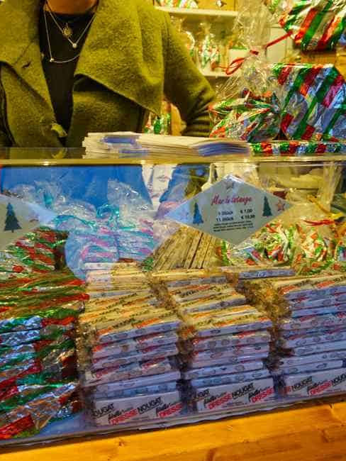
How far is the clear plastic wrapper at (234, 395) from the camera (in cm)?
87.1
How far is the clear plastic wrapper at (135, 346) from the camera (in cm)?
82.7
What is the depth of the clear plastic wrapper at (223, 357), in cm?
87.1
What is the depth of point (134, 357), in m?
0.830
